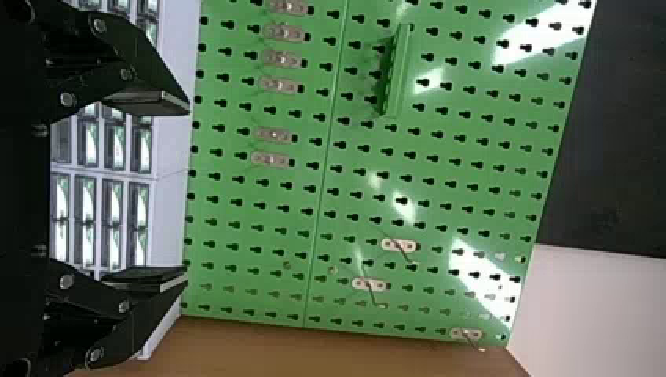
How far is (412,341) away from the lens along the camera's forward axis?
2.935 ft

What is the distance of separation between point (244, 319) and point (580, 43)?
3.323 ft

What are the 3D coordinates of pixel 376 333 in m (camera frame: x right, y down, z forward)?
(0.106, 0.363, 0.862)

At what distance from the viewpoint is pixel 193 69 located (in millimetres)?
716

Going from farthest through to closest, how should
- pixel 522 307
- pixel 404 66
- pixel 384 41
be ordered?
1. pixel 522 307
2. pixel 384 41
3. pixel 404 66

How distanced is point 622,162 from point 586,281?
355 millimetres

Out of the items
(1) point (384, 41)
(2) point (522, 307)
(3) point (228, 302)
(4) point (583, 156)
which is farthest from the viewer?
(2) point (522, 307)

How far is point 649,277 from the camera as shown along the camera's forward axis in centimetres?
98.7

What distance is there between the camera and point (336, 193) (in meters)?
0.801

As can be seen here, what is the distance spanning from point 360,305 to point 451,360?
0.869ft

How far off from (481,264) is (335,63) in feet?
1.961

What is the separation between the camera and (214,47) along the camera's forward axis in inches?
28.56

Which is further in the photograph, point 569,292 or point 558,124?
point 569,292

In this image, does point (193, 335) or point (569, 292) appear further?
point (569, 292)

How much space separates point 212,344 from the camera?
0.770 meters

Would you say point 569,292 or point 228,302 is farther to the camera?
point 569,292

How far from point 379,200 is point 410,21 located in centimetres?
40.2

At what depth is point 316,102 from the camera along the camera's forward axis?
752mm

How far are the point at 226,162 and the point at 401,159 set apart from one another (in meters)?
0.399

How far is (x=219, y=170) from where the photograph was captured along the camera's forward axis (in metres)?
0.774

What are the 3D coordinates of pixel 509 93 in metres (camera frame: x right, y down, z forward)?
(0.395, -0.222, 0.761)

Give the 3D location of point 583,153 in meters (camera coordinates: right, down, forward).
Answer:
(0.666, -0.103, 0.898)

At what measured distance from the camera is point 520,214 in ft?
2.689
